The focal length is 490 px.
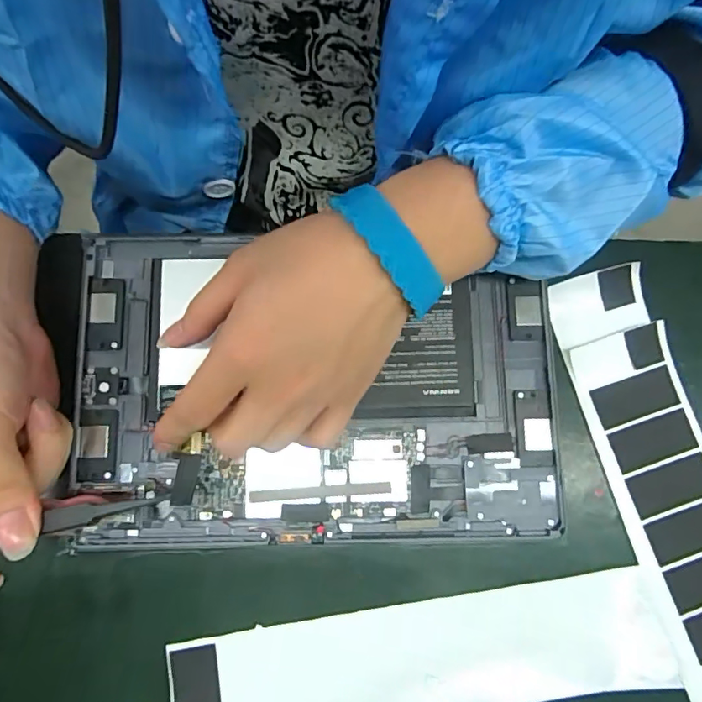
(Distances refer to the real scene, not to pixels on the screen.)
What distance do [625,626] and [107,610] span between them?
11.23 inches

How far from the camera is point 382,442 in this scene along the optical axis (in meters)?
0.26

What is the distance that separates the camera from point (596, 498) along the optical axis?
0.29 metres

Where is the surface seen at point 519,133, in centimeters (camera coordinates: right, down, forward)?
(6.9, -9.0, 20.3)

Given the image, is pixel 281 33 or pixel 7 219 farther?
pixel 7 219

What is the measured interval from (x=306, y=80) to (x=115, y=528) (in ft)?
0.82

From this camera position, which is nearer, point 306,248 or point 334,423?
point 306,248

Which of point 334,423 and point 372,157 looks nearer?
point 334,423

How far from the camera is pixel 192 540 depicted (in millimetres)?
254

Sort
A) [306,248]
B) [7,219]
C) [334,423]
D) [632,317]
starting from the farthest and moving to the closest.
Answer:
1. [632,317]
2. [7,219]
3. [334,423]
4. [306,248]

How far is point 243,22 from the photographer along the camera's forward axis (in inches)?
8.35

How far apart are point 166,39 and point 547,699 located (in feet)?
1.23

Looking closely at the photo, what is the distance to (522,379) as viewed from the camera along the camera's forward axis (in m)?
0.27

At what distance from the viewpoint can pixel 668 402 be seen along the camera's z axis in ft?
0.97

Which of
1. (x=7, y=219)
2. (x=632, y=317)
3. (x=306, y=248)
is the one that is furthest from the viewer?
(x=632, y=317)

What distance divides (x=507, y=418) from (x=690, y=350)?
131 mm

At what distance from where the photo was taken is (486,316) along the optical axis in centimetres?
27.6

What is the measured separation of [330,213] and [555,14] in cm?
11.4

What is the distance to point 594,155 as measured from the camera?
20.9cm

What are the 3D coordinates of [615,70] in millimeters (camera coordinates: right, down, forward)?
(118, -125, 220)

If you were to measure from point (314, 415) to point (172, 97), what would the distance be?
16.9 cm

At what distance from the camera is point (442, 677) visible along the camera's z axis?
268 millimetres

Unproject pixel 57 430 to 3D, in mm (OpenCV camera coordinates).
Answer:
(-142, 38, 238)
